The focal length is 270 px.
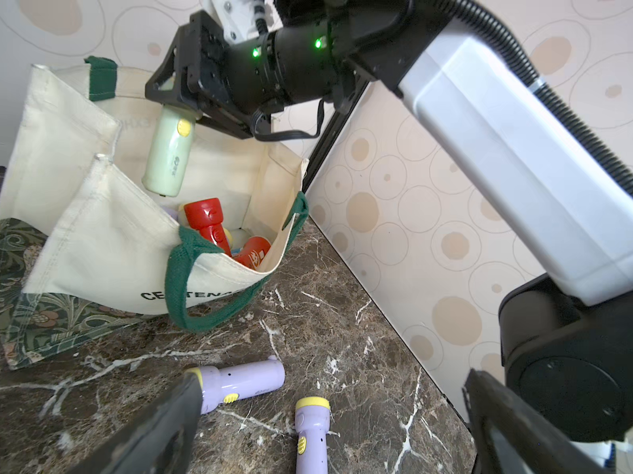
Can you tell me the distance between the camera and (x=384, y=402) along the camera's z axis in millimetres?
449

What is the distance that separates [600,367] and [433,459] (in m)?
0.396

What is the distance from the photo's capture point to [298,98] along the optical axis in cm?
23.1

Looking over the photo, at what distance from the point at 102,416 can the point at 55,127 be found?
25.4cm

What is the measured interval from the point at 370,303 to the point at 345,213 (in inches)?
9.97

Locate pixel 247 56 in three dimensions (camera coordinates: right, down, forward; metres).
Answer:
(-0.057, -0.143, 0.229)

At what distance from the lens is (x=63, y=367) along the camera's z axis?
287mm

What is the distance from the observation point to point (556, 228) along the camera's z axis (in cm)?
14.8

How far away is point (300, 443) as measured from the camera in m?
0.319

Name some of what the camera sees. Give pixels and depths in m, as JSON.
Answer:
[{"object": "pale green flashlight", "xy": [165, 156], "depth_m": 0.250}, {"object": "tote bag", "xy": [112, 246], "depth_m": 0.224}]

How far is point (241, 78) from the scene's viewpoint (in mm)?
236

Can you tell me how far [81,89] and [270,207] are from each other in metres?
0.244

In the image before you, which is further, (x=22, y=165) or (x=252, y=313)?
(x=252, y=313)

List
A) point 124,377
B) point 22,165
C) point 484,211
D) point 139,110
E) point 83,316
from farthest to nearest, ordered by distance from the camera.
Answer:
point 484,211, point 139,110, point 124,377, point 83,316, point 22,165

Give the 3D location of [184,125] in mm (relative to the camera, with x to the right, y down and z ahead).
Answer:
(-121, -97, 255)

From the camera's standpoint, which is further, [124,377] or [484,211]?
[484,211]

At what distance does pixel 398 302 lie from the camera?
0.667 meters

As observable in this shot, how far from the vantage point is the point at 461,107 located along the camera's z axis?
0.525ft
